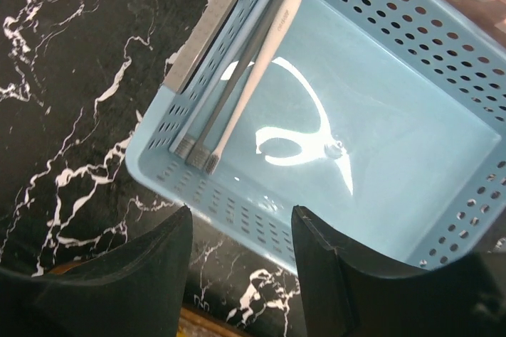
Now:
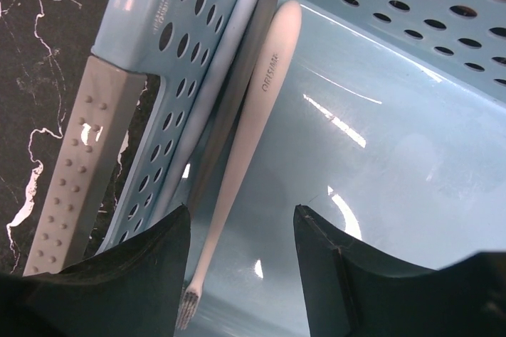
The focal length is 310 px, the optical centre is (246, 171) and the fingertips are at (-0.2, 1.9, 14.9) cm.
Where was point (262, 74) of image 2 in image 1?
[278, 21]
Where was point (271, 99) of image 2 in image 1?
[281, 36]
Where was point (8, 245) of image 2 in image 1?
[93, 114]
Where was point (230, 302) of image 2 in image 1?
[237, 168]
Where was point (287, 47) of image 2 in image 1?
[293, 9]
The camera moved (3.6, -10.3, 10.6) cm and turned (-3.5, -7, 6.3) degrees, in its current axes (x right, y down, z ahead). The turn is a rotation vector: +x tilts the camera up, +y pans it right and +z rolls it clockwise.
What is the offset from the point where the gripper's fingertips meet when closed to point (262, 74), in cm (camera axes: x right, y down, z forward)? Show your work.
Same point in image 1: (278, 21)
Lens distortion: small
Without the rotation = (278, 21) rotated by (3.5, 7, -6.3) degrees = (300, -11)
Disparity in y = -11 - 74 = -85 px
Pixels from centre = -11 - 171 = -182 px
Depth = (focal length * move down - pixels from centre * move ahead) / disparity = (310 * (-10.3) - (-182) * 10.6) / (-85) = (-3193 - (-1929.2)) / (-85) = -1263.8 / (-85) = 14.9 cm
Right of the camera = (x - centre x) * depth / focal length = (262 - 246) * 14.9 / 310 = 0.8 cm
Down from the camera = (y - centre y) * depth / focal length = (74 - 171) * 14.9 / 310 = -4.7 cm
From the fingertips = (right, down, depth) - fingertips = (0.8, -4.7, 14.9) - (-0.2, 1.9, 14.9) = (1.0, -6.6, 0.0) cm
Between the fingers? no
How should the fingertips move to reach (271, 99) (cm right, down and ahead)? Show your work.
Same point in image 1: (281, 36)
Lens distortion: small
Without the rotation = (281, 36) rotated by (3.5, 7, -6.3) degrees = (305, 5)
Disparity in y = 5 - 99 = -94 px
Pixels from centre = 5 - 171 = -166 px
Depth = (focal length * move down - pixels from centre * move ahead) / disparity = (310 * (-10.3) - (-166) * 10.6) / (-94) = (-3193 - (-1759.6)) / (-94) = -1433.4 / (-94) = 15.2 cm
Right of the camera = (x - centre x) * depth / focal length = (271 - 246) * 15.2 / 310 = 1.2 cm
Down from the camera = (y - centre y) * depth / focal length = (99 - 171) * 15.2 / 310 = -3.5 cm
From the fingertips = (right, down, depth) - fingertips = (1.2, -3.5, 15.2) - (-0.2, 1.9, 14.9) = (1.4, -5.4, 0.3) cm
Between the fingers? no
